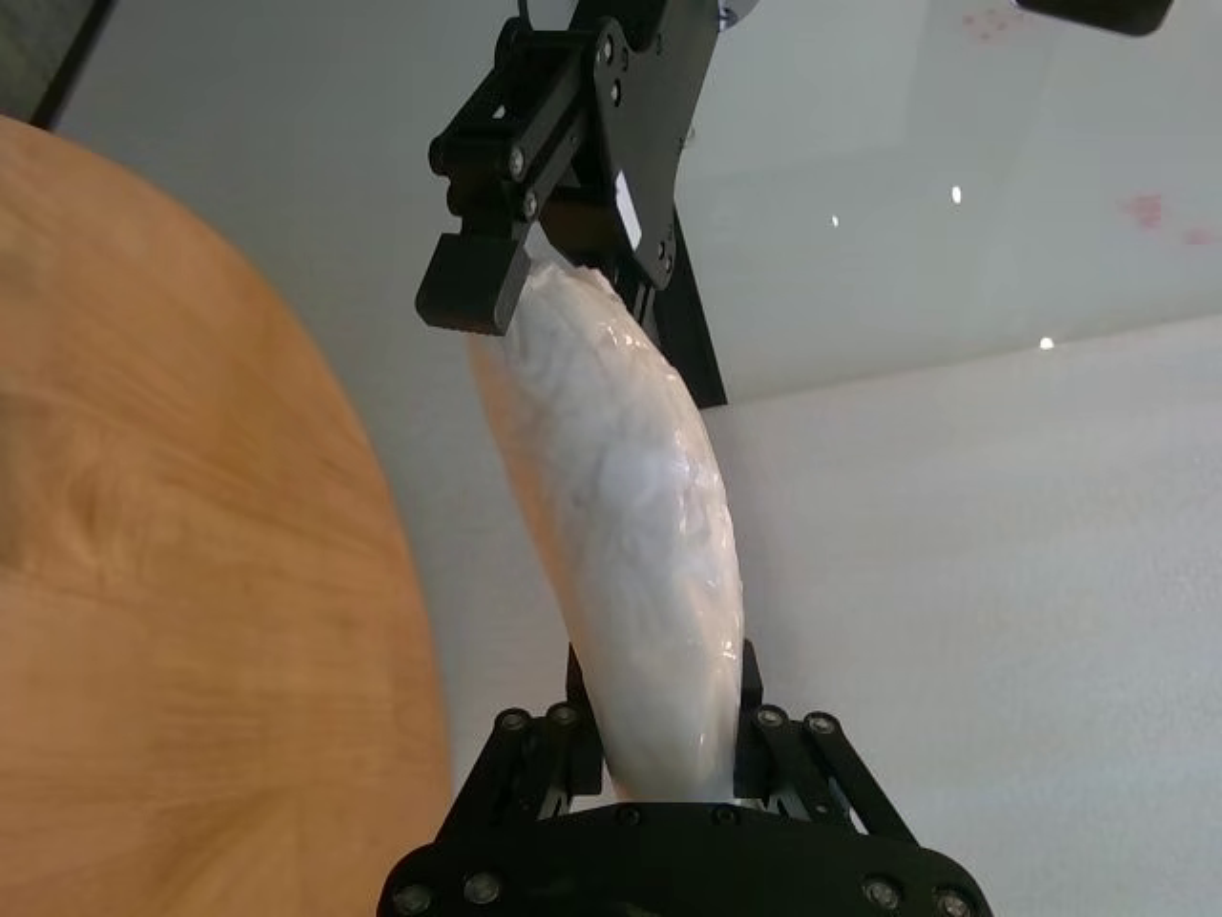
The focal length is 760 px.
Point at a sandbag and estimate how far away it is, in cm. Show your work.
Position in the image: (640, 518)
Endpoints: (541, 554), (723, 491)
Span in the image = sqrt((723 - 541)^2 + (554 - 491)^2) = 193 px
Real span ≈ 4.0 cm
Distance = focal length * real span / span in the image = 760 * 4.0 / 193 = 15.8 cm
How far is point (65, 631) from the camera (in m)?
0.26
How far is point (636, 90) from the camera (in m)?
0.18
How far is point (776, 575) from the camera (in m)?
0.65
